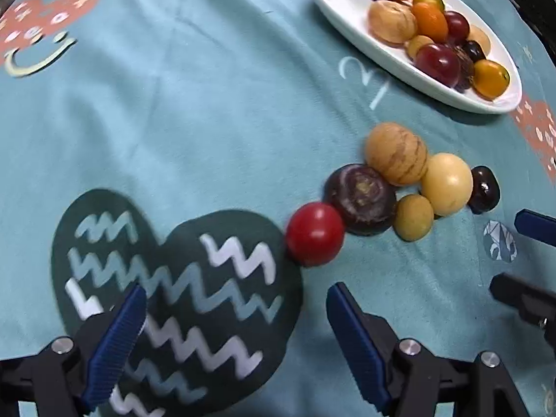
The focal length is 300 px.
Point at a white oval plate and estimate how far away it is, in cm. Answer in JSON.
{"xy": [346, 8], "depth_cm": 23.1}
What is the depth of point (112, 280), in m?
0.145
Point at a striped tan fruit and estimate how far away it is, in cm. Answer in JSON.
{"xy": [395, 150], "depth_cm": 14.9}
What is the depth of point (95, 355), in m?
0.071
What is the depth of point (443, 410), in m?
0.120
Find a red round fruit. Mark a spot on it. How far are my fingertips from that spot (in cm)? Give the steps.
Where the fingertips would meet: pixel (234, 284), depth: about 13.1 cm
Red round fruit: pixel (315, 228), depth: about 13.8 cm
Forward = object depth - fingertip depth = 13.8 - 13.1 = 0.7 cm
Right of the fingertips: about 3.8 cm
Down from the fingertips: about -2.4 cm
Distance = sqrt(forward^2 + right^2 + down^2) = sqrt(0.7^2 + 3.8^2 + (-2.4)^2) = 4.5 cm
